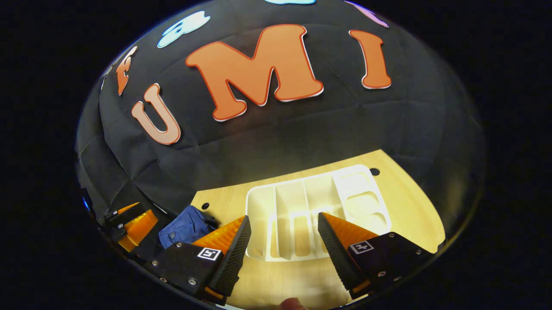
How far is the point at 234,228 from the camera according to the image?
11.3 centimetres

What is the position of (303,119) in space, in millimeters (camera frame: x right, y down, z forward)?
(86, -144, 427)

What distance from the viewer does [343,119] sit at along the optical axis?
41.4 centimetres

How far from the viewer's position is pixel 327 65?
0.283m

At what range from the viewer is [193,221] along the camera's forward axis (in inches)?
16.59

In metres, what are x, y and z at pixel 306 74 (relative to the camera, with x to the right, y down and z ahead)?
(0.079, -0.256, 0.304)

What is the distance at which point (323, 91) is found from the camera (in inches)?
13.63

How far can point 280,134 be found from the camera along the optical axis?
1.564 feet

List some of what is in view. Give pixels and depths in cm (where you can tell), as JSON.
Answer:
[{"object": "white bookshelf", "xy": [319, 206], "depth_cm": 41.3}, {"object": "desk", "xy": [400, 193]}]

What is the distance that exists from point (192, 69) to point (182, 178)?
558 mm

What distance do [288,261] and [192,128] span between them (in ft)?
2.004

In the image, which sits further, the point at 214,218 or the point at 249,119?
the point at 214,218

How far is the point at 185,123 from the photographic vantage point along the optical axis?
1.361 ft

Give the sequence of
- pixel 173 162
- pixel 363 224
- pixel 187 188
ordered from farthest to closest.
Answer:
pixel 187 188 → pixel 173 162 → pixel 363 224

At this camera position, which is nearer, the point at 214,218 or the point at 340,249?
the point at 340,249

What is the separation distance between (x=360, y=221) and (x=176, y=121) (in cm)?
64.8

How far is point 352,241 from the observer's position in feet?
0.249

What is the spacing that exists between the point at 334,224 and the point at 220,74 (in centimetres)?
45.1
